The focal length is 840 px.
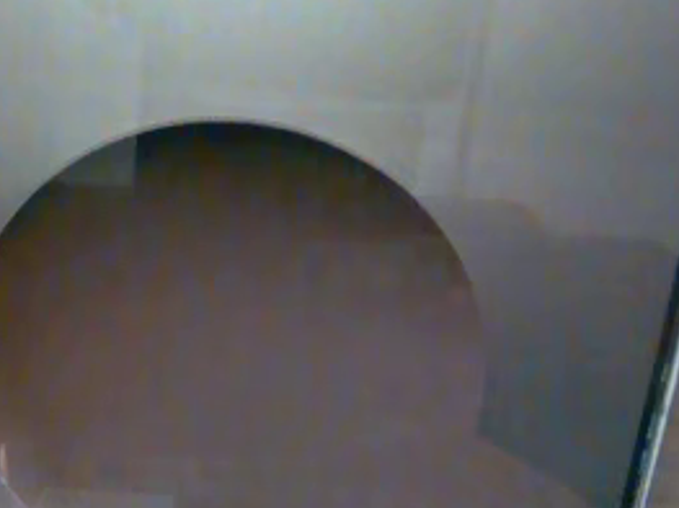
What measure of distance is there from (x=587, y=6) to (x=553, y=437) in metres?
0.038

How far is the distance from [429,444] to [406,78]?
34mm

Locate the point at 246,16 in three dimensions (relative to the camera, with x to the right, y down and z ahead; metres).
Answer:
(-0.008, -0.019, 0.068)

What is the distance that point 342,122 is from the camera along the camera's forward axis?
0.234 feet

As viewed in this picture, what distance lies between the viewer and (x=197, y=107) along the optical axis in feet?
0.227

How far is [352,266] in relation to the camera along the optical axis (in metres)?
0.075

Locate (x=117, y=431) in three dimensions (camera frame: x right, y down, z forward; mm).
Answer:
(-21, 17, 76)

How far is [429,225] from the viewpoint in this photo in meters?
0.075

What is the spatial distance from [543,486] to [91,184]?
5.2cm

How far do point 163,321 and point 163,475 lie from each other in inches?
0.63

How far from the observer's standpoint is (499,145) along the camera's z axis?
2.90 inches

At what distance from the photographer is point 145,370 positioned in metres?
0.075

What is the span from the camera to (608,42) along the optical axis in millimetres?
73

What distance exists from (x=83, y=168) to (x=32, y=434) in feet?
0.085

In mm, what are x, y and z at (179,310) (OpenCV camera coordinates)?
(-15, 5, 74)

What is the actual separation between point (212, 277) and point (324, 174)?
1.3 cm

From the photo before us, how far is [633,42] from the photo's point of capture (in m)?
0.073

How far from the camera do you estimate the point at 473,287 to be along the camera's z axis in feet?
0.253
